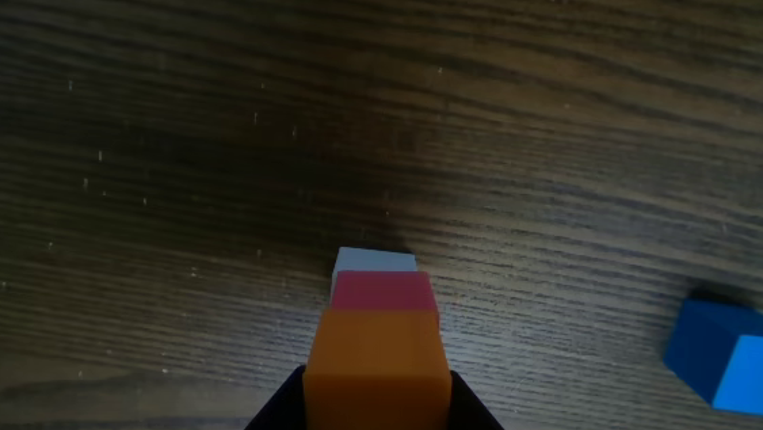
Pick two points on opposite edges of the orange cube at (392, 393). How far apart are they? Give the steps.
True size ≈ 2.6 cm
Opposite edges: (305, 393), (450, 393)
Size in pixels = 450 - 305 = 145 px
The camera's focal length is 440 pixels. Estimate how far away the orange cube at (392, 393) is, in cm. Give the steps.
Depth = focal length · true size / size in pixels = 440 · 2.6 / 145 = 7.9 cm
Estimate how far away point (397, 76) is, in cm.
13.8
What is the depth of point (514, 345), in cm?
16.1
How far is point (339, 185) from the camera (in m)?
0.147
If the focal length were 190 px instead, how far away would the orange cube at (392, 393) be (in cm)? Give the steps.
Depth = focal length · true size / size in pixels = 190 · 2.6 / 145 = 3.4 cm
